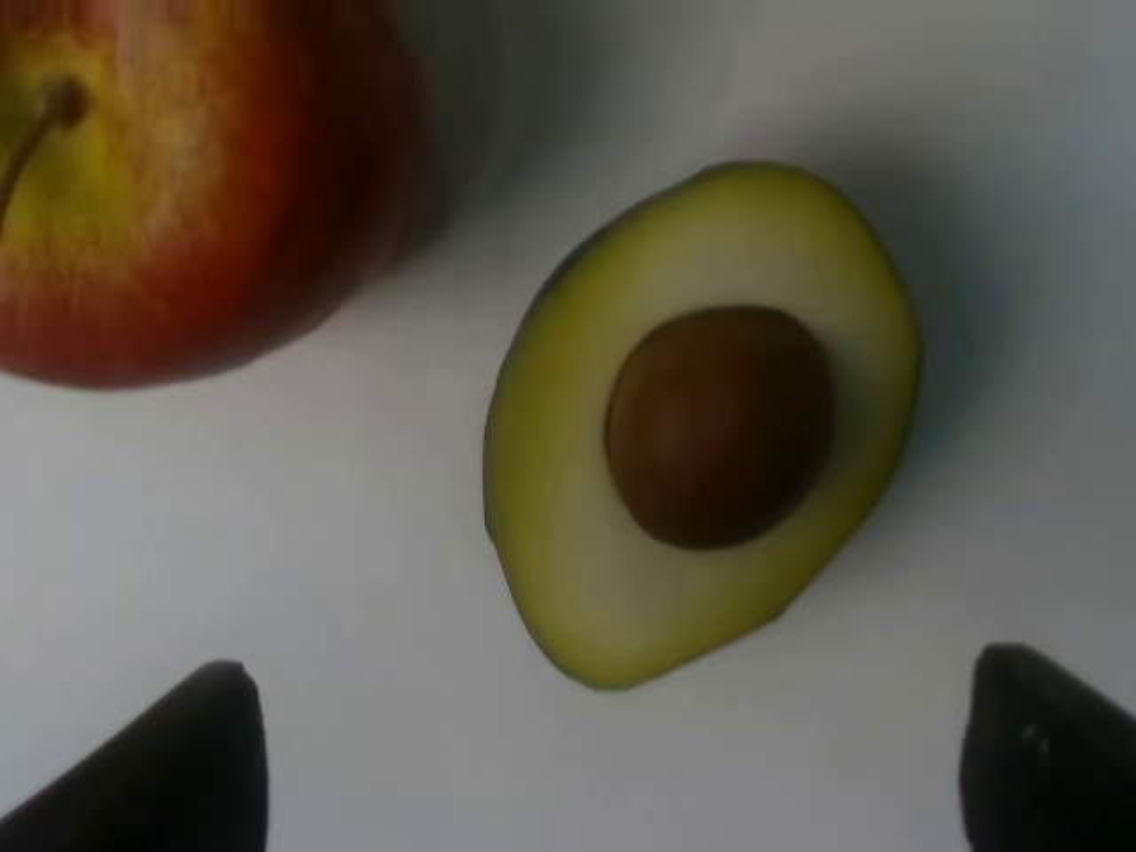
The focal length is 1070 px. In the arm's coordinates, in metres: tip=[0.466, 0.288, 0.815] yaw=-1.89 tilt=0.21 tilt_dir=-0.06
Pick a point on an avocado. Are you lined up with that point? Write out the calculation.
Avocado: at (710, 418)
Where the gripper would land: (615, 555)
Offset right in the image ≈ 0.014 m
Offset up in the image ≈ 0.025 m
Image right, in the arm's axes = (cos(yaw), sin(yaw)) = (cos(-1.89), sin(-1.89)) = (-0.314, -0.949)
Image up, in the arm's axes = (-sin(yaw), cos(yaw)) = (0.949, -0.314)
Move = offset right × image right + offset up × image up = 0.014 × (-0.314, -0.949) + 0.025 × (0.949, -0.314) = (0.019, -0.021) m
Target = tip + move = (0.466, 0.288) + (0.019, -0.021) = (0.485, 0.267) m
Length of the move = √(0.019² + (-0.021)²) = 0.028 m
Lined up (within 0.02 m)? 0.028 ≥ 0.02, so no
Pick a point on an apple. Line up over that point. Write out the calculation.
Apple: at (187, 176)
Where the gripper would land: (615, 555)
Offset right in the image ≈ -0.053 m
Offset up in the image ≈ 0.059 m
Image right, in the arm's axes = (cos(yaw), sin(yaw)) = (cos(-1.89), sin(-1.89)) = (-0.314, -0.949)
Image up, in the arm's axes = (-sin(yaw), cos(yaw)) = (0.949, -0.314)
Move = offset right × image right + offset up × image up = -0.053 × (-0.314, -0.949) + 0.059 × (0.949, -0.314) = (0.073, 0.032) m
Target = tip + move = (0.466, 0.288) + (0.073, 0.032) = (0.539, 0.320) m
Length of the move = √(0.073² + 0.032²) = 0.080 m
Lined up before moving (within 0.02 m)? 0.080 ≥ 0.02, so no
